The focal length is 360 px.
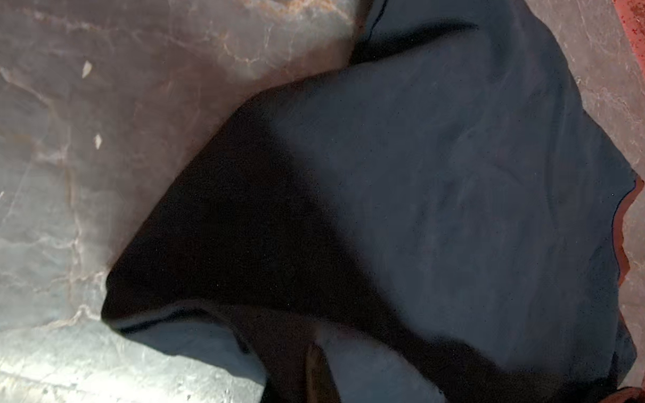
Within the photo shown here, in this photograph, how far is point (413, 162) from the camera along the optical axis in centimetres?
25.3

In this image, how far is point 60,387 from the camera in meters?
0.164

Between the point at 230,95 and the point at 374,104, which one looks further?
the point at 374,104

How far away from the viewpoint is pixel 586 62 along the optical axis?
398 mm

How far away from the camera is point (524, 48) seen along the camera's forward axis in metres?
0.284

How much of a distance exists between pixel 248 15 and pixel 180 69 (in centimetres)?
4.6

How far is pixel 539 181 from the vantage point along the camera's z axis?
0.354m

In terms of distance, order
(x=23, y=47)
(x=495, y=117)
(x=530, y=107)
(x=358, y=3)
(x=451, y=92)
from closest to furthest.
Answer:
(x=23, y=47), (x=358, y=3), (x=451, y=92), (x=495, y=117), (x=530, y=107)

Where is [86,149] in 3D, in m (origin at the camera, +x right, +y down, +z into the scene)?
(-0.105, -0.022, 0.151)

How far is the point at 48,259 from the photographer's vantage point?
0.496ft

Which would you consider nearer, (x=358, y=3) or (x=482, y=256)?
(x=358, y=3)

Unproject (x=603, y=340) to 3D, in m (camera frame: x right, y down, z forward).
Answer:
(0.348, 0.158, 0.491)

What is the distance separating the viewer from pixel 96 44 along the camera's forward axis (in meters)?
0.145

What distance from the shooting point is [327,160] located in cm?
21.6

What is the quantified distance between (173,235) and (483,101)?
23.9 centimetres

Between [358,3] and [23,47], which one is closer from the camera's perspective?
[23,47]

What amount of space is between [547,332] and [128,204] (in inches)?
17.33

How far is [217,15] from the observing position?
0.171 metres

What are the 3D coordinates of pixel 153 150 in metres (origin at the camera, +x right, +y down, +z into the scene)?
(-0.082, -0.023, 0.167)

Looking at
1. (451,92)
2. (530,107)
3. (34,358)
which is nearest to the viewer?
(34,358)

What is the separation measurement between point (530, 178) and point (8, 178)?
38.1cm

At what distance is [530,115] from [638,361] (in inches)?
21.32

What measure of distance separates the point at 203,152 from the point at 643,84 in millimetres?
592
